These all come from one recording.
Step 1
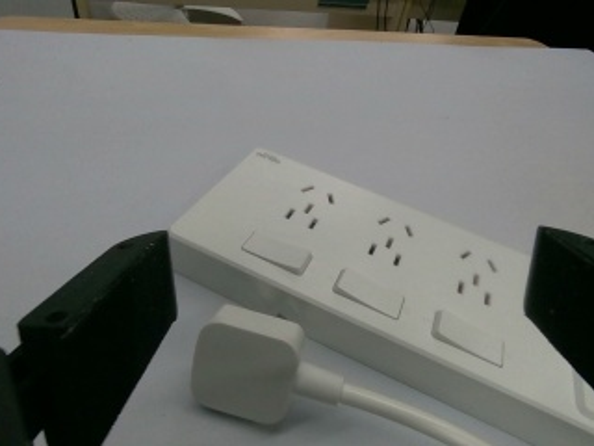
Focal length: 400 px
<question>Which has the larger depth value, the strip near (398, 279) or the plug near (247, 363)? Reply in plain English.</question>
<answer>Probably the strip.</answer>
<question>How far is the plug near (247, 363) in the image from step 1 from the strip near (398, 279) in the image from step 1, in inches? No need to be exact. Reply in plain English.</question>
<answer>roughly 3 inches</answer>
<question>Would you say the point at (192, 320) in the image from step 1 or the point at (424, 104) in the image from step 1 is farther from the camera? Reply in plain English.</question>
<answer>The point at (424, 104) in the image from step 1 is more distant.</answer>
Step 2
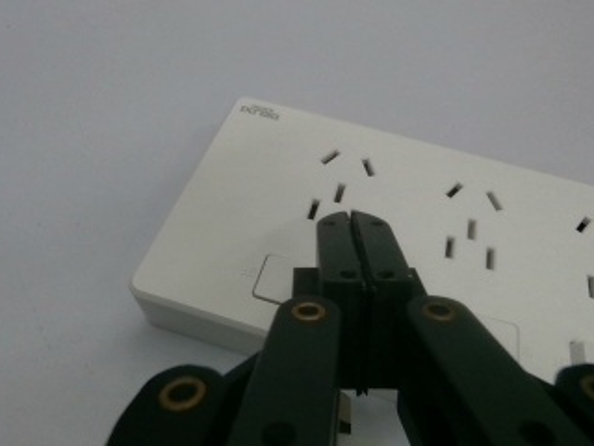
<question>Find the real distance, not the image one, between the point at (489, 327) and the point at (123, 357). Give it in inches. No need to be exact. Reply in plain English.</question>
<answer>Best guess: 4 inches.</answer>
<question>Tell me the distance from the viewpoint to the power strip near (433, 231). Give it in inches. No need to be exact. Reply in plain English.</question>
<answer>Depth: 5 inches.</answer>
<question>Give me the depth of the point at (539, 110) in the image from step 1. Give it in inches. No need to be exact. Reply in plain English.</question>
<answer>That's 16 inches.</answer>
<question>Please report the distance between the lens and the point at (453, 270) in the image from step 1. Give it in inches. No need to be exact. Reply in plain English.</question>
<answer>Approximately 8 inches.</answer>
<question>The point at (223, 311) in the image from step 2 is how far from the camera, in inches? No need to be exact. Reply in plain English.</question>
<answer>Looks like 4 inches.</answer>
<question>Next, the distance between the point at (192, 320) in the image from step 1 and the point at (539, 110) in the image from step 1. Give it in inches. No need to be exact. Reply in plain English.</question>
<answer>~17 inches</answer>
